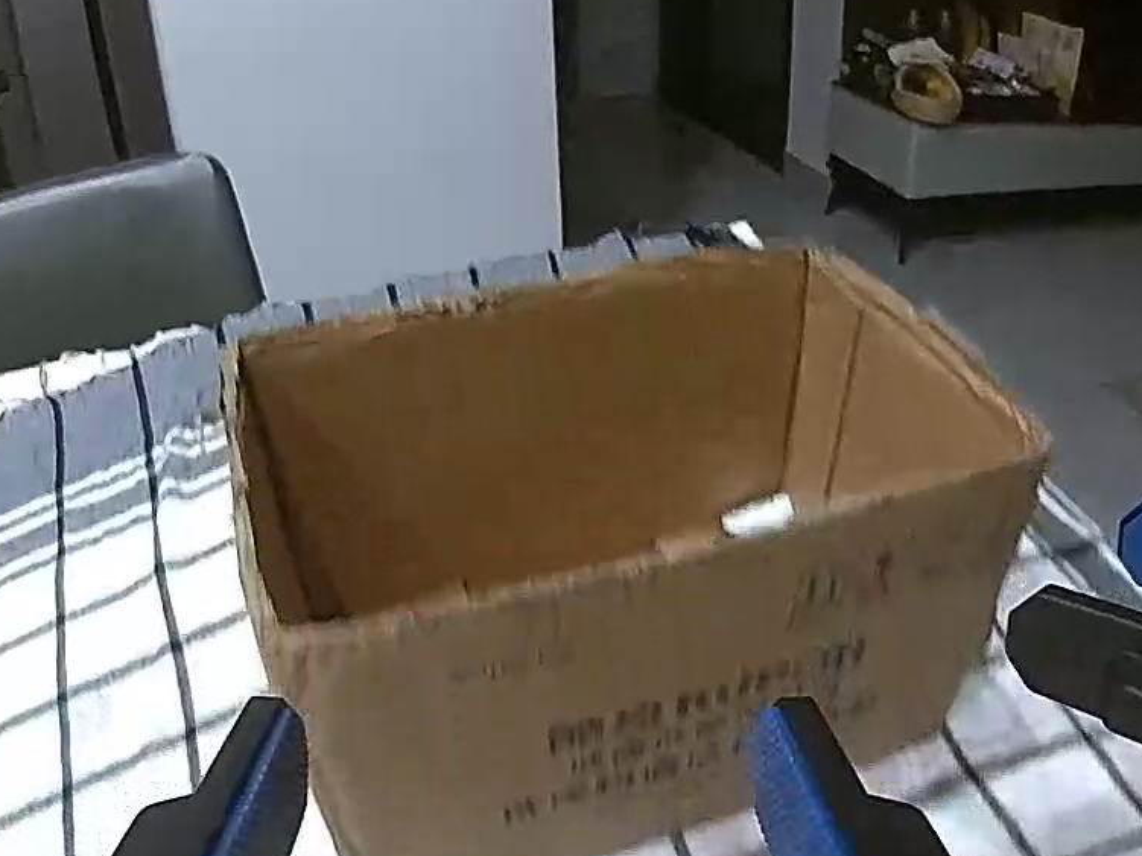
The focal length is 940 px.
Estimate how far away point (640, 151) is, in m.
2.961
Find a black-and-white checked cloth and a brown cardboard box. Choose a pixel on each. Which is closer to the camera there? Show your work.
Black-and-white checked cloth: pixel (20, 654), depth ≈ 40.0 cm
Brown cardboard box: pixel (519, 634), depth ≈ 22.0 cm
Compare the depths: 22.0 < 40.0
Closer to the camera: brown cardboard box
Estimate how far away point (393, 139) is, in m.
1.356
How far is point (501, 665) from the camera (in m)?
0.225
